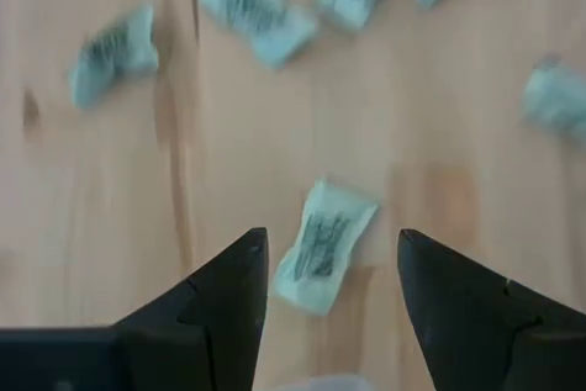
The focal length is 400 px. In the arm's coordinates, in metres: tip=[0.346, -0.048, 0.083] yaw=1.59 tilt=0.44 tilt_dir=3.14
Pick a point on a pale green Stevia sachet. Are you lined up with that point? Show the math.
Pale green Stevia sachet: pixel (339, 211)
Where the gripper would land: (319, 231)
Gap right in the image ~ 0.010 m
Gap up in the image ~ 0.010 m
Image right, in the arm's axes = (cos(yaw), sin(yaw)) = (cos(1.59), sin(1.59)) = (-0.019, 1.000)
Image up, in the arm's axes = (-sin(yaw), cos(yaw)) = (-1.000, -0.019)
Move = gap right * image right + gap up * image up = 0.010 * (-0.019, 1.000) + 0.010 * (-1.000, -0.019) = (-0.010, 0.010) m
Target = tip + move = (0.346, -0.048) + (-0.010, 0.010) = (0.336, -0.038) m
Length of the move = sqrt((-0.010)**2 + 0.010**2) = 0.014 m
Lined up (within 0.02 m)? 0.014 < 0.02, so yes
